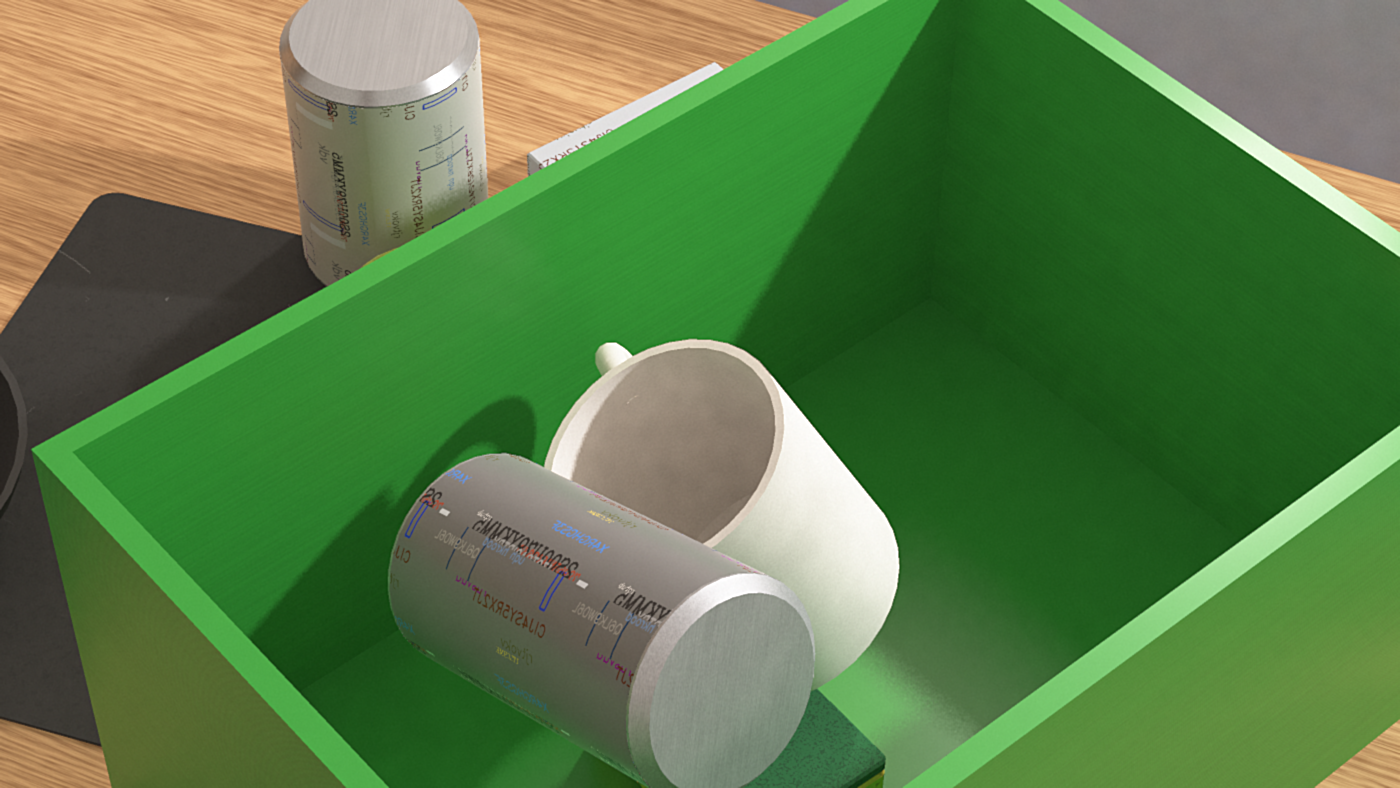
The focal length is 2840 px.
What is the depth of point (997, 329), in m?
1.088
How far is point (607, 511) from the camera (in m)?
0.800
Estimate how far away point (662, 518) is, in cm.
94.8
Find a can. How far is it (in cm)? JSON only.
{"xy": [381, 124], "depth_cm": 103.6}
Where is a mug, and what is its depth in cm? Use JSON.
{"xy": [707, 462], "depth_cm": 94.6}
